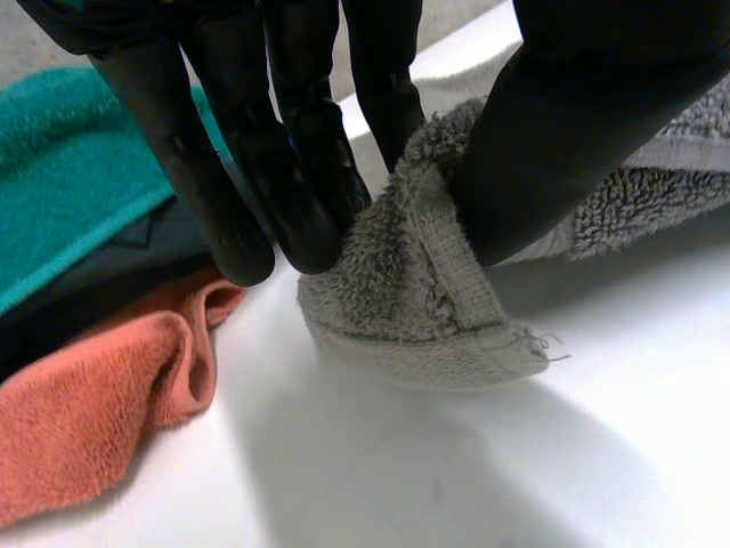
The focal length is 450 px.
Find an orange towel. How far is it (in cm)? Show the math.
Location: (135, 376)
Opposite edges: (80, 338), (140, 439)
Apparent size = sqrt((140 - 80)^2 + (439 - 338)^2) = 117 px
Actual size: about 4.8 cm
Depth = focal length * actual size / apparent size = 450 * 4.8 / 117 = 18.5 cm
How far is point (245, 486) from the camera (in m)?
0.16
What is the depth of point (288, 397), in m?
0.18
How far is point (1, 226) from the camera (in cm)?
19.0
